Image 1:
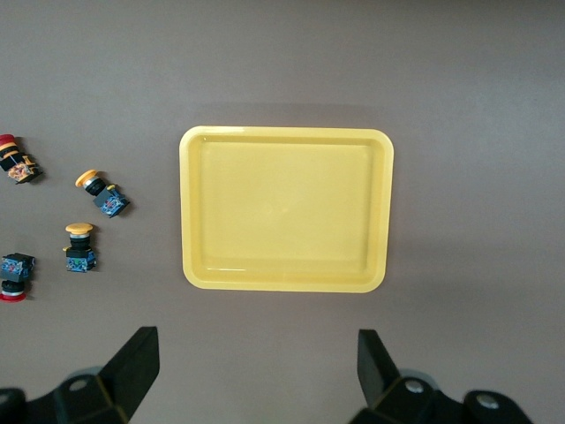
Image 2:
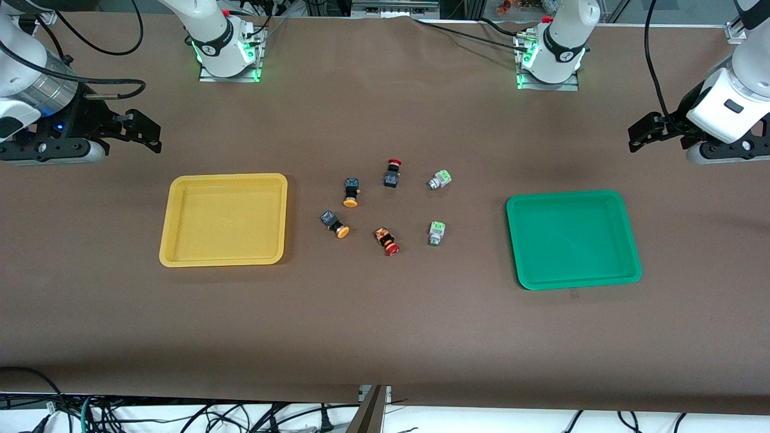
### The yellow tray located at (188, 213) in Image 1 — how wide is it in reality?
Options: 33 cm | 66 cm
33 cm

